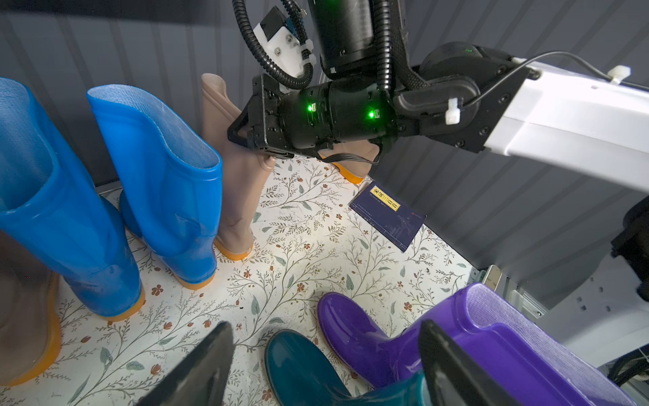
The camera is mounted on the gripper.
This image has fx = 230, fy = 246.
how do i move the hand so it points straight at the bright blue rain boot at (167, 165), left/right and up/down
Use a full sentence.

The in-plane displacement between the gripper axis and the bright blue rain boot at (167, 165) amounts to 16 centimeters to the left and 2 centimeters up.

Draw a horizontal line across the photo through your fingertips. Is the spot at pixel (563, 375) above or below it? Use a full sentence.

The spot at pixel (563, 375) appears below the fingertips in the photo.

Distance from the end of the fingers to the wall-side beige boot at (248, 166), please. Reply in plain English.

Distance from the fingertips to the wall-side beige boot at (248, 166): 24 centimeters.

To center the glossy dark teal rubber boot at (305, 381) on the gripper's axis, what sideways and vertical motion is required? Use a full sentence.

The in-plane displacement between the gripper axis and the glossy dark teal rubber boot at (305, 381) amounts to 3 centimeters to the left and 25 centimeters down.

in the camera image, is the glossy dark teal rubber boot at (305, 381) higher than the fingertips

No.

